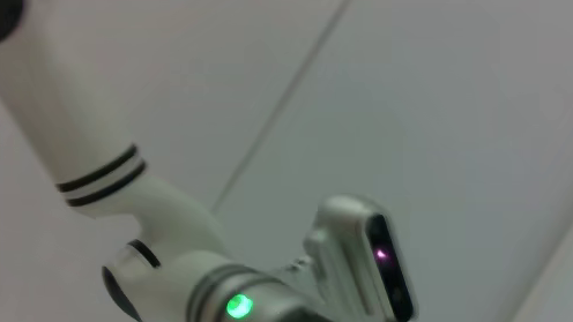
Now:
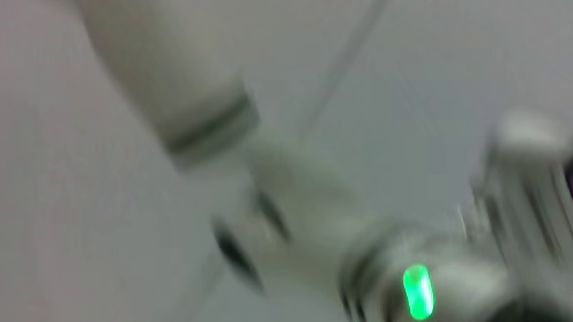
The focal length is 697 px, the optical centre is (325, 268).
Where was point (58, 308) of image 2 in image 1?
out of view
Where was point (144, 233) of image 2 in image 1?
[86, 263]
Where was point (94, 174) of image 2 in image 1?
[37, 204]
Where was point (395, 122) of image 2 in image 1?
[336, 163]
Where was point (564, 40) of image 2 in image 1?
[496, 92]
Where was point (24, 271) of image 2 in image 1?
out of view
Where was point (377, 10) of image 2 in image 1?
[320, 57]
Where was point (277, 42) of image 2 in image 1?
[224, 82]
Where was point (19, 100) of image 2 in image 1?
out of view
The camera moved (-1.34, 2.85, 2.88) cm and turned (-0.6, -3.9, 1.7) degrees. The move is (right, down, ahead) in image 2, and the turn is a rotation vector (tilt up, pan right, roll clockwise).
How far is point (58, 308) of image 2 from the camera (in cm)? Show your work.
Match in image 1: out of view, so can't triangulate
Depth ~ 68.3 cm
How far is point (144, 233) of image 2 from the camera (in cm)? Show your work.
Match in image 1: (86, 263)
Lens distortion: small
With the camera's turn undone = (86, 263) rotated by (0.6, 3.9, -1.7) degrees = (138, 262)
Parallax in y = 262 - 233 = 29 px
Pixels from centre = 262 - 268 = -6 px
Depth = (focal length * move down - pixels from centre * move ahead) / parallax = (697 * 2.85 - (-6) * 2.88) / 29 = (1986.45 - (-17.28)) / 29 = 2003.73 / 29 = 69.1 cm
